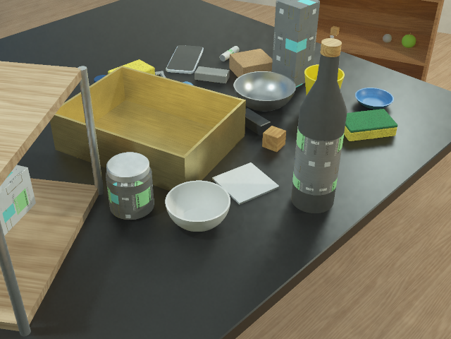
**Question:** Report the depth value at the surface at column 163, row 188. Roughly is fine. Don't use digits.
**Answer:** one thousand ninety-three millimetres

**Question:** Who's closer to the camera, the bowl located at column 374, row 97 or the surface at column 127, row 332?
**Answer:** the surface at column 127, row 332

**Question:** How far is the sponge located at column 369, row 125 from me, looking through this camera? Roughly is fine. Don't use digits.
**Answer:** one thousand two hundred twenty-six millimetres

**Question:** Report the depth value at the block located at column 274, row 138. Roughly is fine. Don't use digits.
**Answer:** one thousand one hundred seventy-eight millimetres

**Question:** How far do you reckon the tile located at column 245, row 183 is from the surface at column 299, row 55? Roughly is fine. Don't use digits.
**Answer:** four hundred seven millimetres

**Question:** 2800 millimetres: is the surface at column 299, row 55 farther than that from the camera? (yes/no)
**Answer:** no

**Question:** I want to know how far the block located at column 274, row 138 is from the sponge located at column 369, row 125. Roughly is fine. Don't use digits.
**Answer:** two hundred six millimetres

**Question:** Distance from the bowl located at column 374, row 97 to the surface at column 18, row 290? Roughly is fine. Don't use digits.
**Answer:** nine hundred three millimetres

